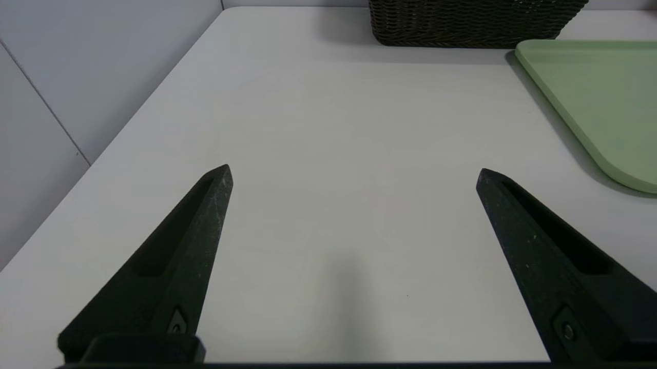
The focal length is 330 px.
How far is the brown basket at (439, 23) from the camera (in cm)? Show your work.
Actual size ≈ 23.8 cm
Edge pixels: (371, 24), (566, 24)
Size in the image = 566 − 371 = 195 px
Depth = focal length × actual size ÷ size in the image = 330 × 23.8 ÷ 195 = 40.3 cm
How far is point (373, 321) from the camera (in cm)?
18.6
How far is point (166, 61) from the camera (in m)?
0.42
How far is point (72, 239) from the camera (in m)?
0.23
